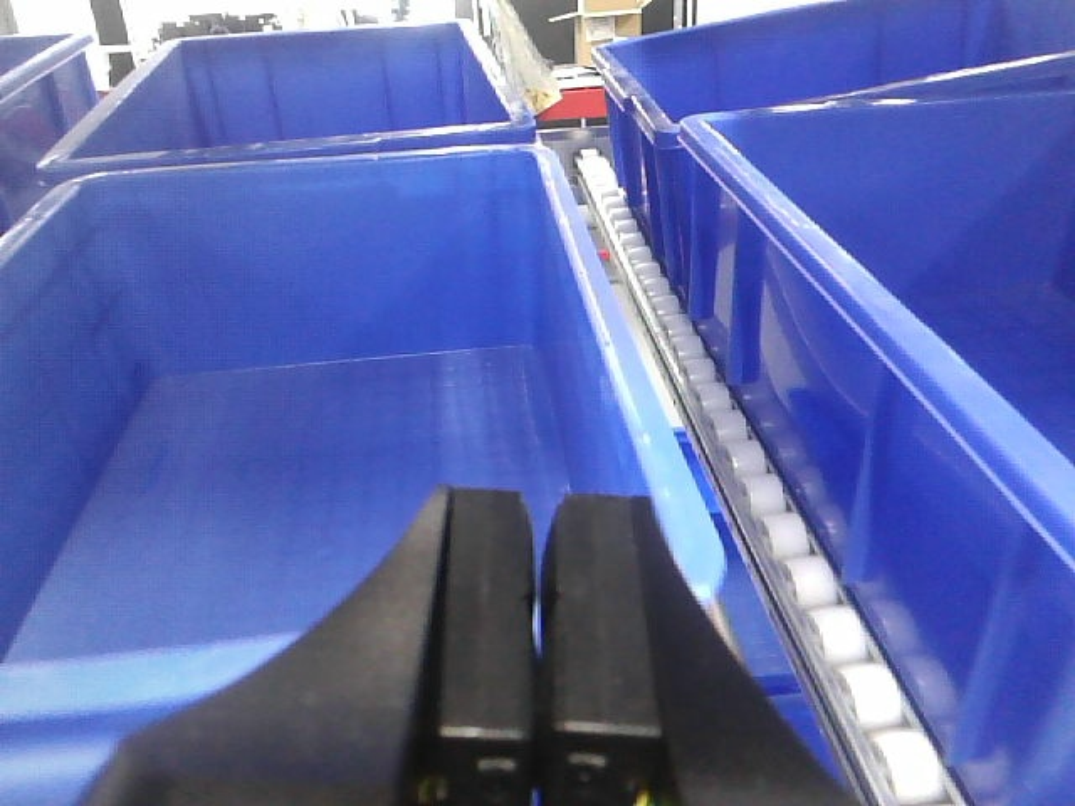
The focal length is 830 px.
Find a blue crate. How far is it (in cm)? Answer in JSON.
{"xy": [375, 88], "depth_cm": 104.0}
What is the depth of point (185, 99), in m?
0.964
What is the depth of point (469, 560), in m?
0.102
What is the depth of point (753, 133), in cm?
62.2
